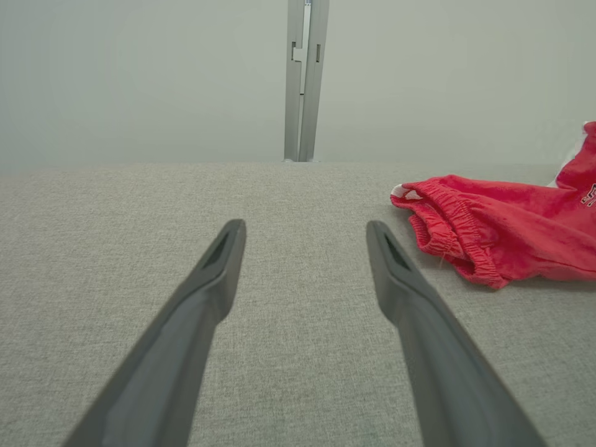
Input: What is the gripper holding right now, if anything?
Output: The gripper isn't holding anything; its fingers are open and empty.
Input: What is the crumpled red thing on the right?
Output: It is a piece of red fabric that looks like part of a garment, with a gathered edge.
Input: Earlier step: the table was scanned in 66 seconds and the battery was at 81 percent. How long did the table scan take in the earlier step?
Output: The table scan took 66 seconds.
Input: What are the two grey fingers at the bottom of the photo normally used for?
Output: They are normally used for grasping and holding objects.
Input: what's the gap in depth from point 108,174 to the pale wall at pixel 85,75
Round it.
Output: 20 cm
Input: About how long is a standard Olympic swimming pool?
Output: A standard Olympic swimming pool is 50 metres long.
